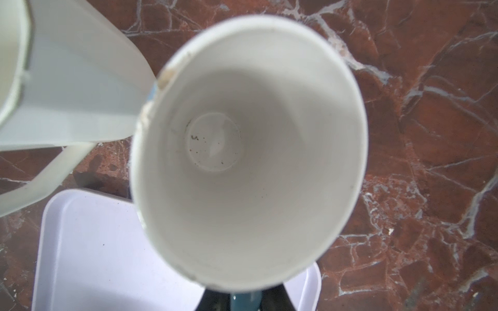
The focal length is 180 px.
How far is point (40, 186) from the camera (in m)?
0.113
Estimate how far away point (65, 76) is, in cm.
6.8
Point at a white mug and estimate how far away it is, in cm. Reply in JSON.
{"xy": [76, 76], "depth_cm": 7.2}
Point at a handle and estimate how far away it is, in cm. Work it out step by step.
Pixel: (44, 189)
Edges: (41, 171), (55, 189)
Size in pixels = sqrt((55 - 41)**2 + (189 - 171)**2) = 23 px
Real size ~ 1.5 cm
Distance = focal length * real size / size in pixels = 180 * 1.5 / 23 = 11.7 cm
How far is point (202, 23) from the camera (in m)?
0.160
